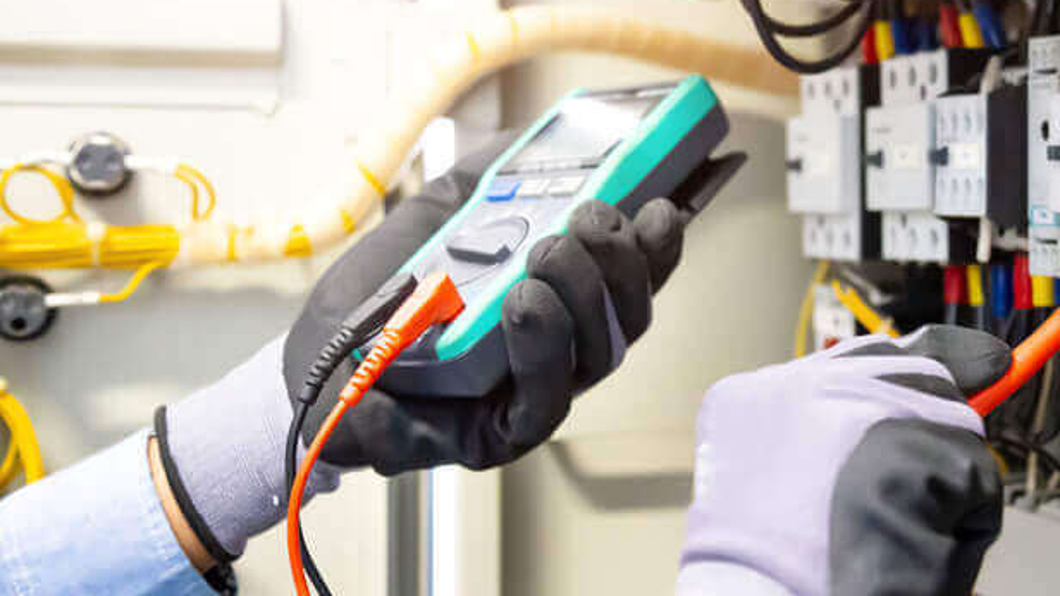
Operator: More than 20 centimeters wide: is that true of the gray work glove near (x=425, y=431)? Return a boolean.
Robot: false
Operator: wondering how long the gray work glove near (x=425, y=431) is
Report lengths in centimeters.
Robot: 21.7 centimeters
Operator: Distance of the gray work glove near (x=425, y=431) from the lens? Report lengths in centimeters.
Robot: 82.6 centimeters
